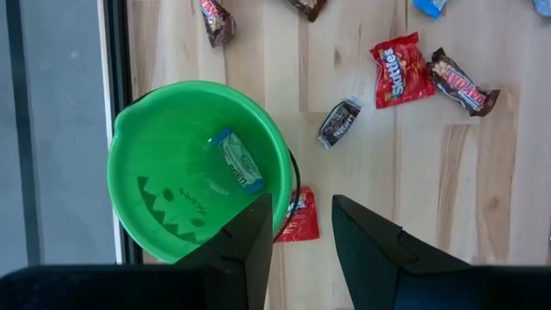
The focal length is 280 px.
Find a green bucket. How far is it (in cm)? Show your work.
Pixel: (141, 147)
Edge pixels: (109, 191), (285, 142)
Size in the image = √((285 - 109)² + (191 - 142)²) = 183 px
Physical size ≈ 16.8 cm
Distance from the camera = focal length · physical size / size in the image = 280 · 16.8 / 183 = 25.7 cm
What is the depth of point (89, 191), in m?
1.319
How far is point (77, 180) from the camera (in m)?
1.322
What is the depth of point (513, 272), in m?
0.035
